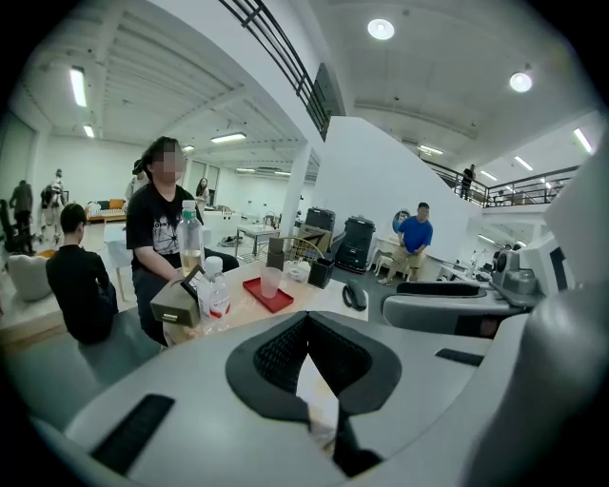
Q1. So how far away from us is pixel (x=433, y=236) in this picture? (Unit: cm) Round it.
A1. 271 cm

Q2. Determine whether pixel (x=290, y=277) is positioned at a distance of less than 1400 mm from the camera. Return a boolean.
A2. true

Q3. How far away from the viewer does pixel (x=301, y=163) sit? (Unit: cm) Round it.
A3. 271 cm

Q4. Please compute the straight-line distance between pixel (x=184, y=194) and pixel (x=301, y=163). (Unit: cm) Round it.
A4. 250 cm

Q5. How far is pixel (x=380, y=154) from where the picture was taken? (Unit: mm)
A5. 2840 mm

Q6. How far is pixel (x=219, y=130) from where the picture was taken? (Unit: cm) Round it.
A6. 255 cm

